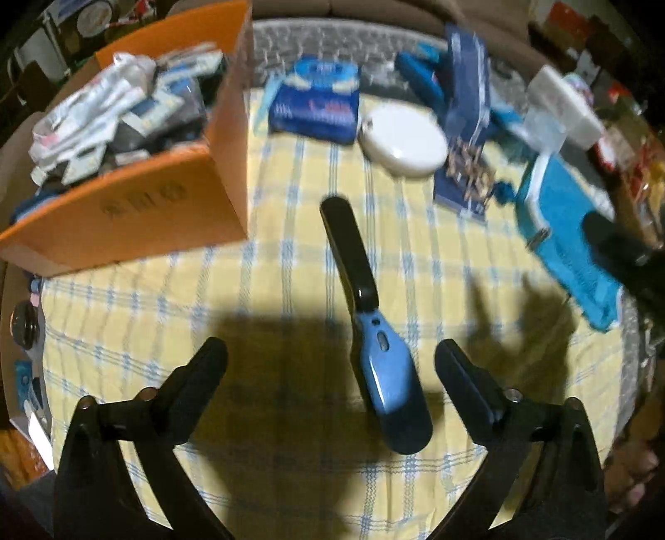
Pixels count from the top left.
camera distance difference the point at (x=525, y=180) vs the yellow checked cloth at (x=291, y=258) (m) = 0.05
